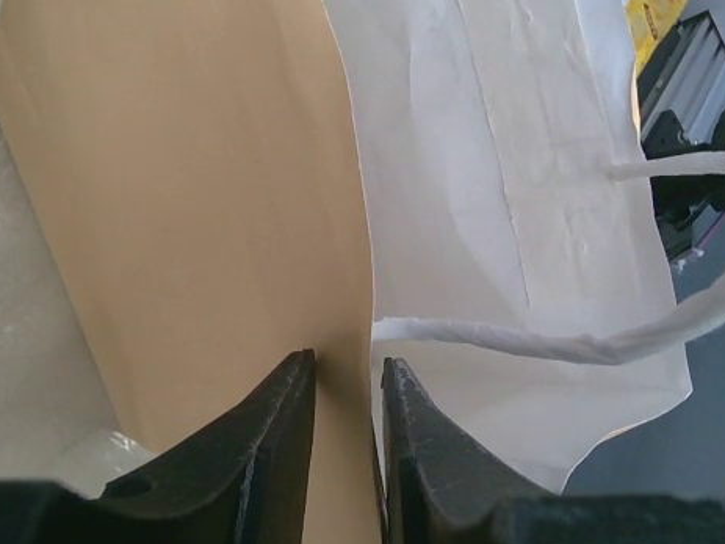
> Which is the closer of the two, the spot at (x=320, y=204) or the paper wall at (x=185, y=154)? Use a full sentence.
Looking at the spot at (x=320, y=204) and the paper wall at (x=185, y=154), the camera sits closer to the spot at (x=320, y=204).
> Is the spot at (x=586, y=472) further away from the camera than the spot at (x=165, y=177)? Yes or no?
Yes.
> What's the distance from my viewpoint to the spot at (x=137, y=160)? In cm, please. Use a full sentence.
The spot at (x=137, y=160) sits 20.6 cm from the camera.
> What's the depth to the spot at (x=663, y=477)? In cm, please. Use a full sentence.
The camera is separated from the spot at (x=663, y=477) by 62.6 cm.
